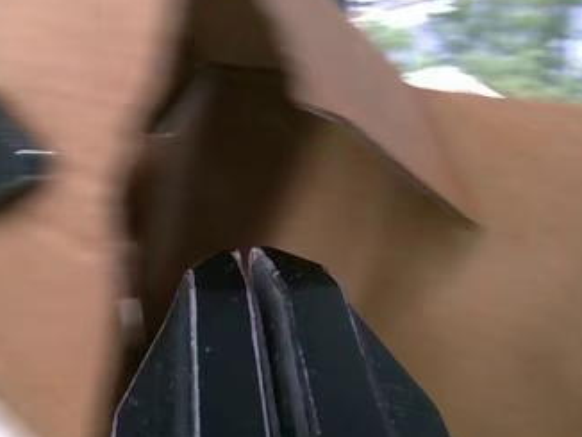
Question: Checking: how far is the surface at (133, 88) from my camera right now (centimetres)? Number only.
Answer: 10.3

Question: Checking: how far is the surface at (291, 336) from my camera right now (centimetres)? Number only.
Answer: 7.2

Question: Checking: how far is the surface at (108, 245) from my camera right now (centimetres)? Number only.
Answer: 10.8

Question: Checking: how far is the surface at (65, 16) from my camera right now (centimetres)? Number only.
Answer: 11.6

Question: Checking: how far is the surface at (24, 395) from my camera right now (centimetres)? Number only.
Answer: 12.1

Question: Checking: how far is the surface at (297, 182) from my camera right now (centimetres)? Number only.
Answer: 13.5

